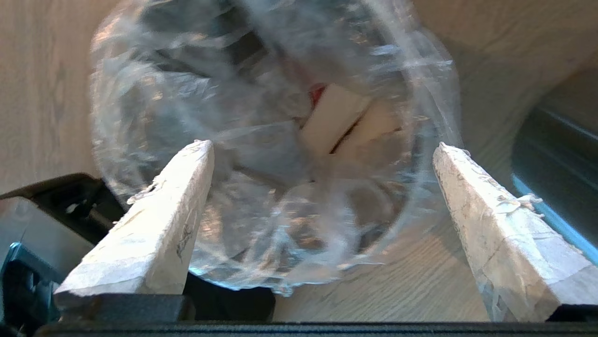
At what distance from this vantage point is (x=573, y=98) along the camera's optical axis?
35.9 centimetres

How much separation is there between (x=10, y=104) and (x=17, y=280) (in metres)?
0.42

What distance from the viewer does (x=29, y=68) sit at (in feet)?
2.06

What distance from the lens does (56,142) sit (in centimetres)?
67.1

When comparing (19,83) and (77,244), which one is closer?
(77,244)

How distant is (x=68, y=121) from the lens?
641mm

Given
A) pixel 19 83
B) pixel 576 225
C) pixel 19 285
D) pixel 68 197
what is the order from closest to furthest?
pixel 576 225 < pixel 68 197 < pixel 19 285 < pixel 19 83

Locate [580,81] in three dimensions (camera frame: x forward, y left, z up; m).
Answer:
(0.378, -0.349, 0.109)

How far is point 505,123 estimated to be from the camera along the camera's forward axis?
412mm

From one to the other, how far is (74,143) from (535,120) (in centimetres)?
84.4

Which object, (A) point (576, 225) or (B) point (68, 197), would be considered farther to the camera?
(B) point (68, 197)

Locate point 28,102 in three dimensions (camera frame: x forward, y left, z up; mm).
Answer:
(658, 603, 145)

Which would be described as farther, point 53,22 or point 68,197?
point 53,22

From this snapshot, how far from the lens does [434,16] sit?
41.8 cm

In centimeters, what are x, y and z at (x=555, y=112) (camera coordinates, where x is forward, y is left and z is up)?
(36.2, -30.5, 6.8)

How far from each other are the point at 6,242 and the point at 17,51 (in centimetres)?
44.8

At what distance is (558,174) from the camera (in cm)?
32.1

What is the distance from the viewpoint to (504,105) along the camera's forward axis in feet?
1.34

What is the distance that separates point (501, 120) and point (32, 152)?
0.96 metres

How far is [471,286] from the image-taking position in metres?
0.51

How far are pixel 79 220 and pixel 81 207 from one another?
29 mm

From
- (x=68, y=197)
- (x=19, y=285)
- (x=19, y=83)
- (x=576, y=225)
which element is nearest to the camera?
(x=576, y=225)

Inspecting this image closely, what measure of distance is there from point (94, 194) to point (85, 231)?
0.07 metres
